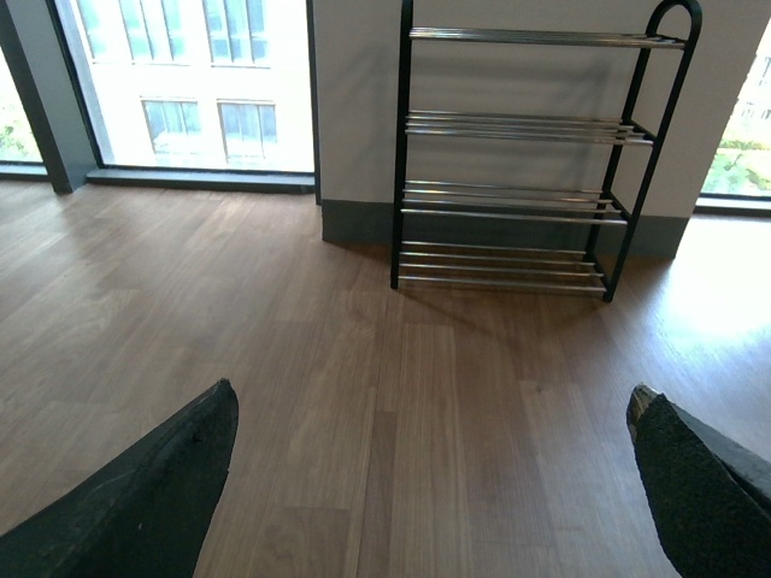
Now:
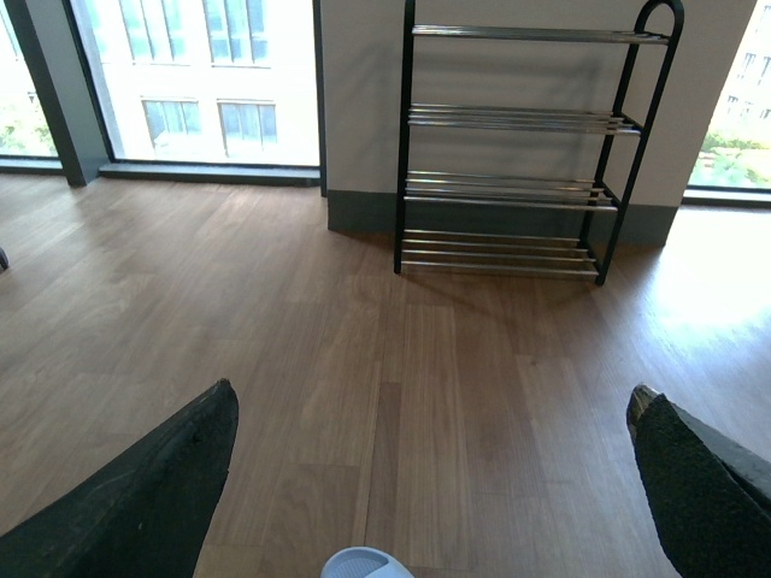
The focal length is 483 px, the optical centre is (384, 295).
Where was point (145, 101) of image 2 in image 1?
[144, 101]
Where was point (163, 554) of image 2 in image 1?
on the gripper
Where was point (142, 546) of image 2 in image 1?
on the gripper
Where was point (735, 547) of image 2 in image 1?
on the gripper
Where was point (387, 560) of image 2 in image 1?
out of view
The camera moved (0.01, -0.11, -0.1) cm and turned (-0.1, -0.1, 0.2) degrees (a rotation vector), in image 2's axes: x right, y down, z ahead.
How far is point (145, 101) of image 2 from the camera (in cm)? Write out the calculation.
Same point in image 1: (144, 101)
Lens distortion: small
Without the rotation = (144, 101) rotated by (0.1, 0.1, -0.2) degrees = (144, 101)
Disparity in x = 144 − 145 = -1 px, too small to triangulate
Depth ≈ 178.2 cm
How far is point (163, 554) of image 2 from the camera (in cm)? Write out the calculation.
Same point in image 1: it moves with the camera, so can't triangulate
Depth ≈ 7.4 cm
